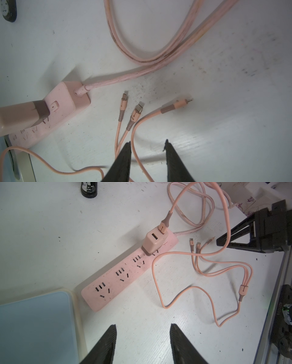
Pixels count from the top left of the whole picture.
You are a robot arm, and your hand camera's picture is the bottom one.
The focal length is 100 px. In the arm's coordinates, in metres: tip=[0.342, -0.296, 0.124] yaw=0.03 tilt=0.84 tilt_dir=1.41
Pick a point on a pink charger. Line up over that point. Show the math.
Pink charger: at (155, 242)
Spot straight below the gripper: (132, 320)
Error right in the picture ≈ 0.029 m
Error up in the picture ≈ 0.119 m
Picture right, in the arm's axes = (cos(yaw), sin(yaw)) = (cos(0.03), sin(0.03)) = (1.000, 0.030)
Picture up, in the arm's axes = (-sin(yaw), cos(yaw)) = (-0.030, 1.000)
Move = error right × picture right + error up × picture up = 0.029 × (1.000, 0.030) + 0.119 × (-0.030, 1.000) = (0.025, 0.120) m
New position = tip + move = (0.342, -0.296) + (0.025, 0.120) = (0.367, -0.176) m
Length of the move = √(0.025² + 0.120²) = 0.123 m
Already lined up (within 0.02 m)? 0.123 ≥ 0.02, so no
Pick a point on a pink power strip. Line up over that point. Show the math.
Pink power strip: at (126, 271)
Spot straight below the gripper: (132, 320)
Error right in the picture ≈ -0.017 m
Error up in the picture ≈ 0.082 m
Picture right, in the arm's axes = (cos(yaw), sin(yaw)) = (cos(0.03), sin(0.03)) = (1.000, 0.030)
Picture up, in the arm's axes = (-sin(yaw), cos(yaw)) = (-0.030, 1.000)
Move = error right × picture right + error up × picture up = -0.017 × (1.000, 0.030) + 0.082 × (-0.030, 1.000) = (-0.019, 0.081) m
New position = tip + move = (0.342, -0.296) + (-0.019, 0.081) = (0.323, -0.215) m
Length of the move = √((-0.019)² + 0.081²) = 0.083 m
Already lined up (within 0.02 m)? 0.083 ≥ 0.02, so no
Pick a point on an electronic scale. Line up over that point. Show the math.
Electronic scale: at (36, 323)
Spot straight below the gripper: (132, 320)
Error right in the picture ≈ -0.133 m
Error up in the picture ≈ 0.001 m
Picture right, in the arm's axes = (cos(yaw), sin(yaw)) = (cos(0.03), sin(0.03)) = (1.000, 0.030)
Picture up, in the arm's axes = (-sin(yaw), cos(yaw)) = (-0.030, 1.000)
Move = error right × picture right + error up × picture up = -0.133 × (1.000, 0.030) + 0.001 × (-0.030, 1.000) = (-0.133, -0.003) m
New position = tip + move = (0.342, -0.296) + (-0.133, -0.003) = (0.209, -0.299) m
Length of the move = √((-0.133)² + (-0.003)²) = 0.133 m
Already lined up (within 0.02 m)? 0.133 ≥ 0.02, so no
